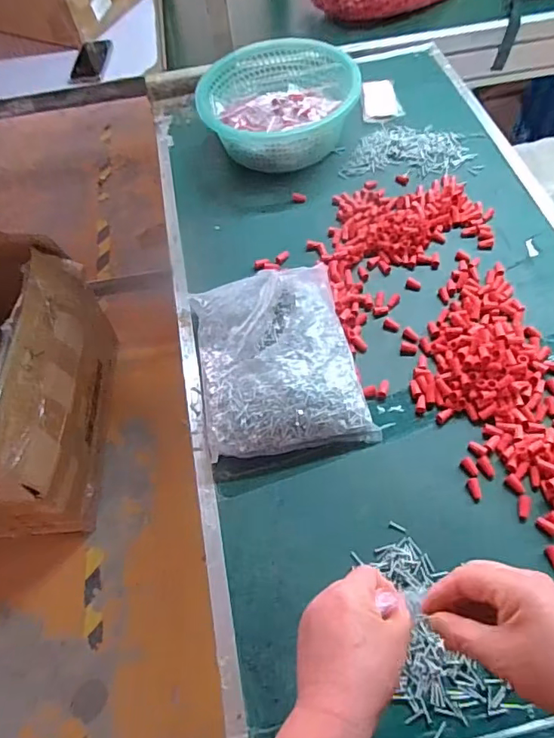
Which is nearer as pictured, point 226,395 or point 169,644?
point 226,395

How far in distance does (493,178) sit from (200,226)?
492 mm

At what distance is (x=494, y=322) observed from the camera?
0.692 meters

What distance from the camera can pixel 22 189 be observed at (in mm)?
2137

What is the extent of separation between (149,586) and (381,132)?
1.120 metres

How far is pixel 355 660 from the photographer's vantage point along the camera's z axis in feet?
1.165

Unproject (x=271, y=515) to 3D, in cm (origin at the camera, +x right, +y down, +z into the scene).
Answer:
(-0.7, 17.0, 59.4)

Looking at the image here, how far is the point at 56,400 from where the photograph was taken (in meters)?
1.156

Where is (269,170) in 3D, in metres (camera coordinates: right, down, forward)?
(-0.012, -0.340, 0.875)

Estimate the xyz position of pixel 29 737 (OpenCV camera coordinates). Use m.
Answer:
(-0.552, 0.823, 1.142)

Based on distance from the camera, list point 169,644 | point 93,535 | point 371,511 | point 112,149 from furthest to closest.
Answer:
point 112,149 → point 93,535 → point 169,644 → point 371,511

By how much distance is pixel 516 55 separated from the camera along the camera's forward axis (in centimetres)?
124.1

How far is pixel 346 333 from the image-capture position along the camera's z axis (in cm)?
69.0

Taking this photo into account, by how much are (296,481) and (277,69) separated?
0.767 m

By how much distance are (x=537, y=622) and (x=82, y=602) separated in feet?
3.957

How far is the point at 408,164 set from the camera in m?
0.880

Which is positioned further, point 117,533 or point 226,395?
point 117,533

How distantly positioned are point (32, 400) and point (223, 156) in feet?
2.100

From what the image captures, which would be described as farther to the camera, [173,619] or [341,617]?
[173,619]

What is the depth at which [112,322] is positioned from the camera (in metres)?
1.608

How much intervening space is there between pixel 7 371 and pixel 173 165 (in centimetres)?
54.5

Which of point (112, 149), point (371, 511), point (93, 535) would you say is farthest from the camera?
point (112, 149)

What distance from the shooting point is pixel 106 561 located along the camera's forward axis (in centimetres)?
133.0
